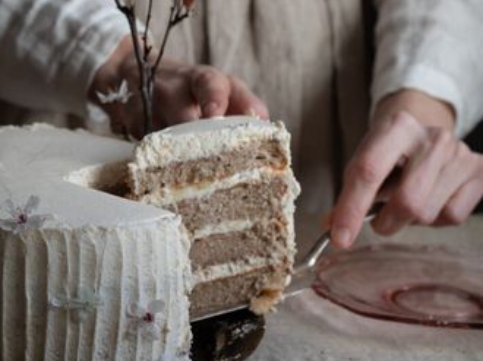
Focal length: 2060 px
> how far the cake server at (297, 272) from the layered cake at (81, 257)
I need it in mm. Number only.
219
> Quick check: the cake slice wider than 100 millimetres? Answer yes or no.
no
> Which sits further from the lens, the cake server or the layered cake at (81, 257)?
cake server
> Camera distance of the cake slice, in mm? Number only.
1060
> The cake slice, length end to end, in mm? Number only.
103
